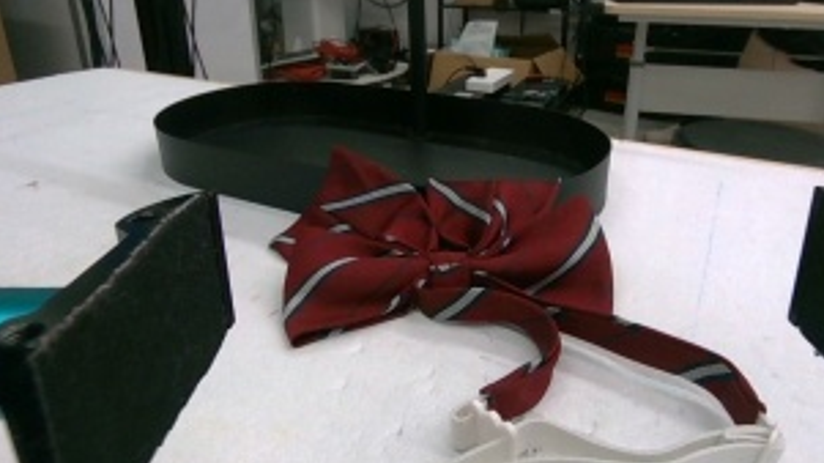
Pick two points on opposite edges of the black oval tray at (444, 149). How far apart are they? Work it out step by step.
True size ≈ 26.3 cm
Edges: (160, 146), (609, 146)
Size in pixels = 609 - 160 = 449 px
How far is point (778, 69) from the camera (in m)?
1.793
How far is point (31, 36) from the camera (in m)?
2.086
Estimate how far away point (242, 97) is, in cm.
45.7
